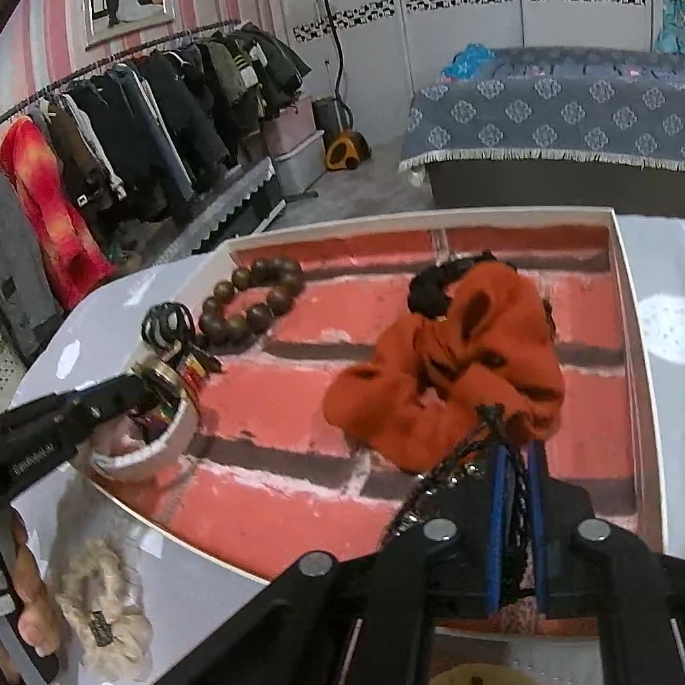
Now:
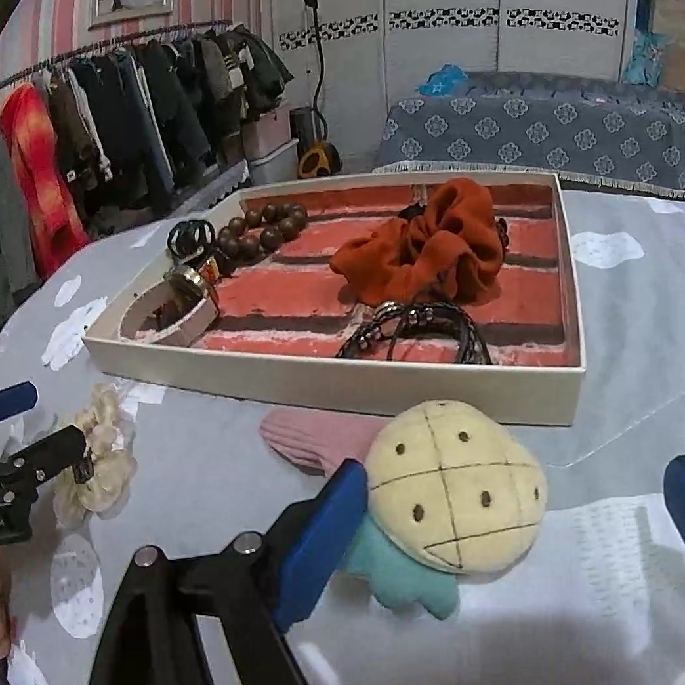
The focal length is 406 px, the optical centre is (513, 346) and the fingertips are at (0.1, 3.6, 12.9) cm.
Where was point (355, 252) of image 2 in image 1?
[357, 392]
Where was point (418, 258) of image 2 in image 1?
[446, 401]
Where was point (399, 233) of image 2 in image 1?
[413, 347]
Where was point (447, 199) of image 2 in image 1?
[476, 309]
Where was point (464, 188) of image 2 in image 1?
[500, 292]
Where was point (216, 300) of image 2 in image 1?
[201, 412]
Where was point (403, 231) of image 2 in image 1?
[418, 344]
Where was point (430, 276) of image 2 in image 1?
[465, 433]
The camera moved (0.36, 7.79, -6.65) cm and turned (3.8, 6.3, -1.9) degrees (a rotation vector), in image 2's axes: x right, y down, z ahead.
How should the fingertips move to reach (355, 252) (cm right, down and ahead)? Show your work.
Same point in image 1: (357, 392)
Lens distortion: small
Without the rotation = (357, 392) rotated by (-3.8, -6.3, 1.9) degrees = (299, 416)
Disparity in y = 416 − 252 = 164 px
Pixels from centre = 416 − 346 = 70 px
Depth = (focal length × move down − pixels from centre × move ahead) / disparity = (406 × 7.79 − 70 × (-6.65)) / 164 = (3162.74 − (-465.5)) / 164 = 3628.24 / 164 = 22.1 cm
Right of the camera ≈ -9.2 cm
Down from the camera ≈ -5.5 cm
From the fingertips = (right, down, depth) − fingertips = (-9.2, -5.5, 22.1) − (0.1, 3.6, 12.9) = (-9.3, -9.1, 9.2) cm
Would the fingertips close on that exact spot? no
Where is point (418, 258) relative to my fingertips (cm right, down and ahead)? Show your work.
Same point in image 1: (446, 401)
Lens distortion: small
Without the rotation = (446, 401) rotated by (-3.8, -6.3, 1.9) degrees = (396, 427)
Disparity in y = 427 − 258 = 169 px
Pixels from centre = 427 − 346 = 81 px
Depth = (focal length × move down − pixels from centre × move ahead) / disparity = (406 × 7.79 − 81 × (-6.65)) / 169 = (3162.74 − (-538.65)) / 169 = 3701.39 / 169 = 21.9 cm
Right of the camera ≈ -5.3 cm
Down from the camera ≈ -4.9 cm
From the fingertips = (right, down, depth) − fingertips = (-5.3, -4.9, 21.9) − (0.1, 3.6, 12.9) = (-5.4, -8.5, 9.0) cm
Would the fingertips close on that exact spot? no
